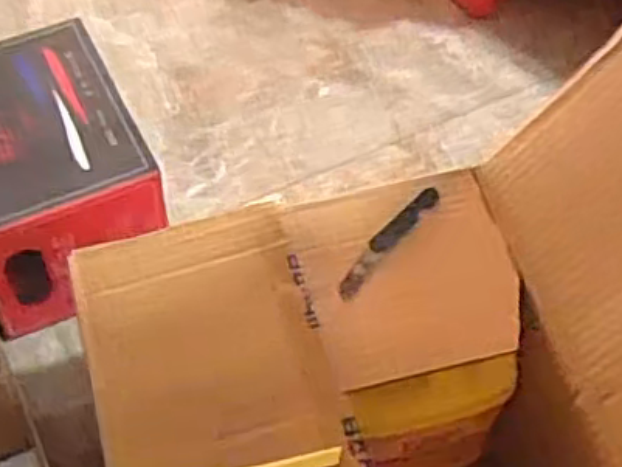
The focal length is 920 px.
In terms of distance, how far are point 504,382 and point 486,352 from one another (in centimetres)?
4.5

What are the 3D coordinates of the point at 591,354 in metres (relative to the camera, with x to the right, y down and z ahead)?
(0.179, 0.078, 0.593)

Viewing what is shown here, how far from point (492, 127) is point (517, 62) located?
105 mm

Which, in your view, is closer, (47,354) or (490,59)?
(47,354)

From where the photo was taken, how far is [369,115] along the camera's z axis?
3.400ft

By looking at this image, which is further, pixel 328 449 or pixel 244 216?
pixel 244 216

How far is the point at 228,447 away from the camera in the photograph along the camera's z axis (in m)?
0.56

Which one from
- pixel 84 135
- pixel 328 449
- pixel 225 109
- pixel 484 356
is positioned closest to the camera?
pixel 328 449

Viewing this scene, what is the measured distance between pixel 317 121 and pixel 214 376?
0.50 m

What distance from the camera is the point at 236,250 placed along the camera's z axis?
2.058 feet

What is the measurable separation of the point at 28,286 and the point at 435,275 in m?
0.37

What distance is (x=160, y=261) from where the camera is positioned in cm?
62.1

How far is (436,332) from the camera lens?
619 millimetres

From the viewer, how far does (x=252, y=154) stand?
0.99 m

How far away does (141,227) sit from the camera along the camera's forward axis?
0.79 meters

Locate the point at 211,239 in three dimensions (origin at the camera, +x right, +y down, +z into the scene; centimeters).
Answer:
(-6.9, 0.4, 63.1)

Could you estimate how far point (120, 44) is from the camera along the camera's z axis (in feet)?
3.50

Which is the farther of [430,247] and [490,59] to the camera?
[490,59]

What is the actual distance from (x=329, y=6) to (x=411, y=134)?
21.5 cm

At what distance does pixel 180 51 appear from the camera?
42.05 inches

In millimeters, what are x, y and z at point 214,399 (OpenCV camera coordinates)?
(-61, 106, 578)

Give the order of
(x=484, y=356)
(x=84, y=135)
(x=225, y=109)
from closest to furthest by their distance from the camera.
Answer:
(x=484, y=356)
(x=84, y=135)
(x=225, y=109)

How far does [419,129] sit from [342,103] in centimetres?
9.2
